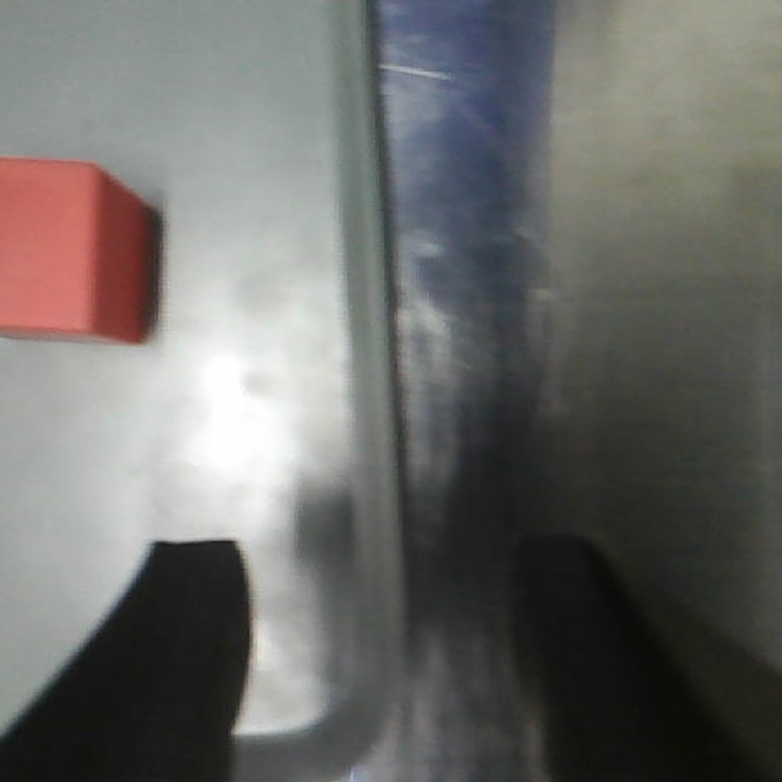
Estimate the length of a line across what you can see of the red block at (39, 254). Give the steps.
True size: about 3.7 cm
Opposite edges: (35, 337), (44, 159)
Size in the image = sqrt((44 - 35)^2 + (337 - 159)^2) = 178 px
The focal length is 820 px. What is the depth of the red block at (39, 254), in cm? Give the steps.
Distance from the camera = focal length * true size / size in the image = 820 * 3.7 / 178 = 17.0 cm
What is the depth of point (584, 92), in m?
0.202
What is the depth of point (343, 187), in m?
0.202
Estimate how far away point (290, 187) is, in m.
0.202
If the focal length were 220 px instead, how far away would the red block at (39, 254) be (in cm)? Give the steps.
Distance from the camera = focal length * true size / size in the image = 220 * 3.7 / 178 = 4.6 cm
